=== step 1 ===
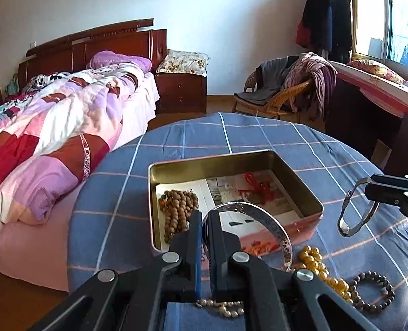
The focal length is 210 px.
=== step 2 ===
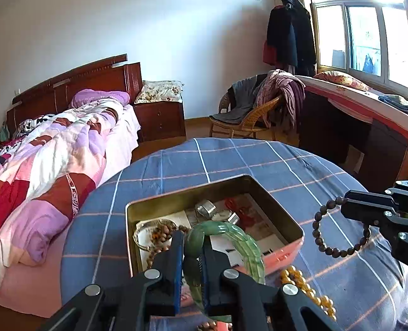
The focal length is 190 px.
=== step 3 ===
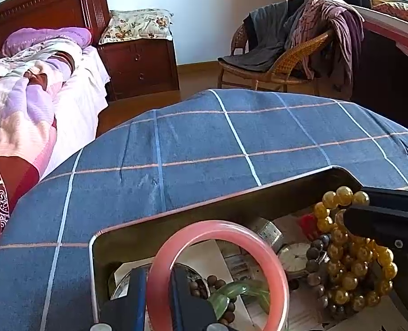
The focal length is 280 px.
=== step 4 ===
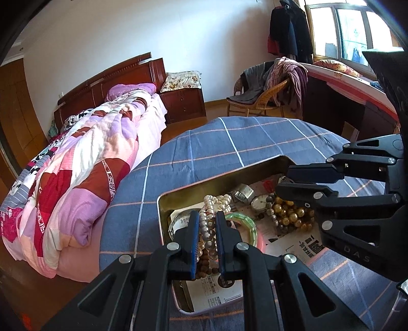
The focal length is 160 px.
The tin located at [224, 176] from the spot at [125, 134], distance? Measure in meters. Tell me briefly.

Close to 0.652 m.

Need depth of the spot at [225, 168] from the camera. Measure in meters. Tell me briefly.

0.284 m from the camera.

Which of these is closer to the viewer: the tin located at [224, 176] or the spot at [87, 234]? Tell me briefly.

The tin located at [224, 176], by the look of it.

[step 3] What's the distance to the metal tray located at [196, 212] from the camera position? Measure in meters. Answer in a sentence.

That's 0.177 m.

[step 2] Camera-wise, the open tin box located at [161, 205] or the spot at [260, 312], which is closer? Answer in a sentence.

I'd say the spot at [260, 312].

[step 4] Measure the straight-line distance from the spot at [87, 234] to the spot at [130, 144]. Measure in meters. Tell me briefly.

Close to 0.443 m.

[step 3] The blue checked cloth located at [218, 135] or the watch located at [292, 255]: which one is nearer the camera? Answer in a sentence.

I'd say the watch.

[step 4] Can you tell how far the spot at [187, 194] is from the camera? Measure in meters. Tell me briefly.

Roughly 0.212 m.

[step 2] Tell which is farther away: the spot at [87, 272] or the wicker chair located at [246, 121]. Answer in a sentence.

That would be the wicker chair located at [246, 121].

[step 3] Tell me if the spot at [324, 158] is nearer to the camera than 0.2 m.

Nope.

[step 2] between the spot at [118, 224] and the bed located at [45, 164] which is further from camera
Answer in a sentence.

I think the bed located at [45, 164].

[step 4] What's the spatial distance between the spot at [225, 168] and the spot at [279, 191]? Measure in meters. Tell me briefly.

Roughly 0.159 m.

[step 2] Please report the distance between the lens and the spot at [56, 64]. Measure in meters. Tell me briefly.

Approximately 1.687 m.

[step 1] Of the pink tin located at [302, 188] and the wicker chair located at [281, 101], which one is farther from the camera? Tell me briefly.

Farther: the wicker chair

